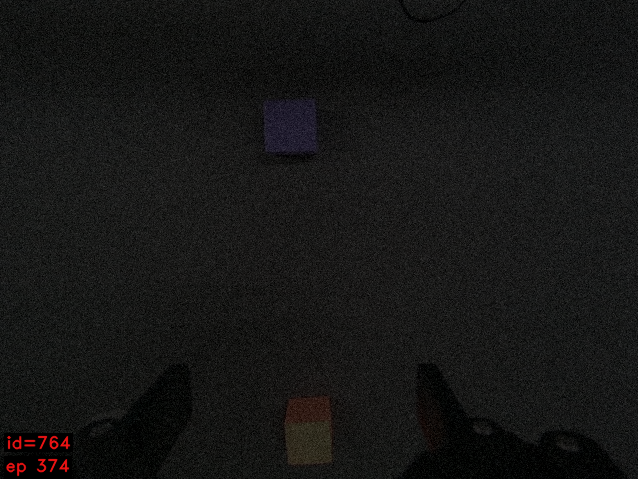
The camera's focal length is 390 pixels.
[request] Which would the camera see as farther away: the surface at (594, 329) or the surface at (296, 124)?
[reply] The surface at (594, 329).
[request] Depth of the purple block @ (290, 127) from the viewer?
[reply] 0.455 m.
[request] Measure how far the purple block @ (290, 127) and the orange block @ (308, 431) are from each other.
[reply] 0.393 m.
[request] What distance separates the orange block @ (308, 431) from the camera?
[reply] 0.513 m.
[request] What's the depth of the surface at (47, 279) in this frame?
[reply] 0.555 m.
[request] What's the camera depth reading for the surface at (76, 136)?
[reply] 0.524 m.
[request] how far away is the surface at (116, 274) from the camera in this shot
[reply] 0.552 m.
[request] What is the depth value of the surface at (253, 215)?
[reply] 0.535 m.
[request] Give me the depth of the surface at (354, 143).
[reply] 0.518 m.
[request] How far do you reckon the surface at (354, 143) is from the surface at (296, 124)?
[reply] 0.098 m.
